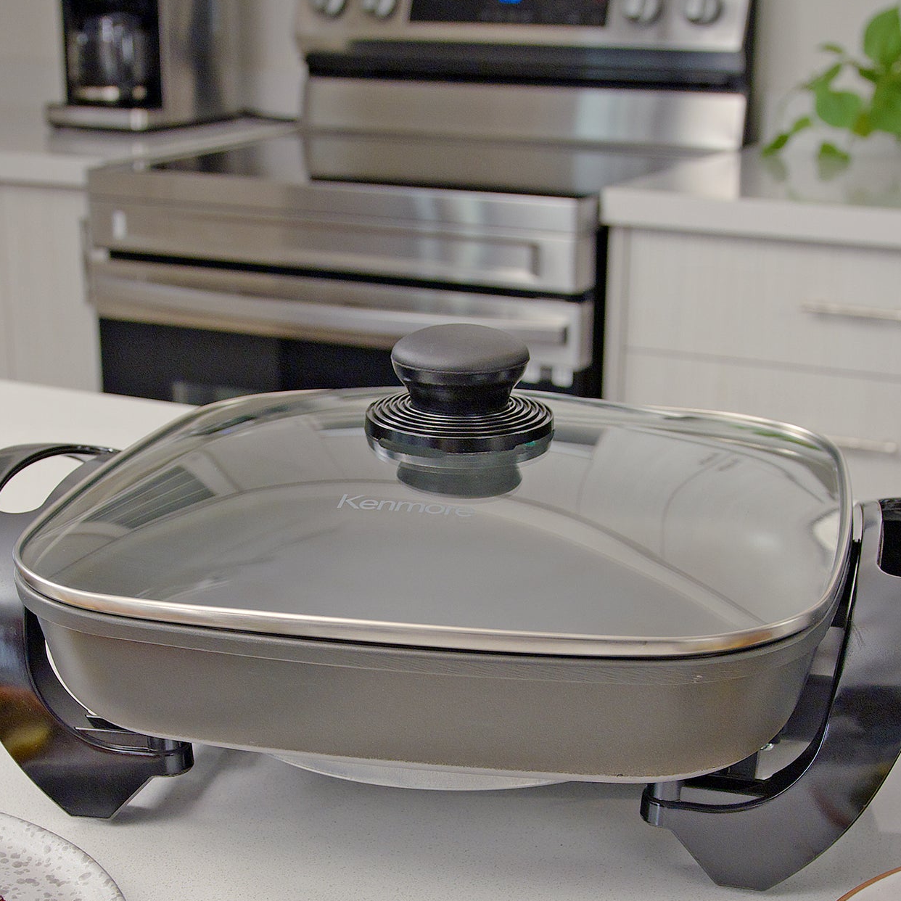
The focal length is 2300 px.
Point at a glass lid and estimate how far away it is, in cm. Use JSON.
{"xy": [458, 519], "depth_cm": 92.4}
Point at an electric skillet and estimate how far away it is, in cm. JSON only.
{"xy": [487, 603], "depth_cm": 85.9}
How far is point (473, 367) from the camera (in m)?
0.97
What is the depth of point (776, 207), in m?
2.27
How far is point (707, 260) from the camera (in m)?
2.34
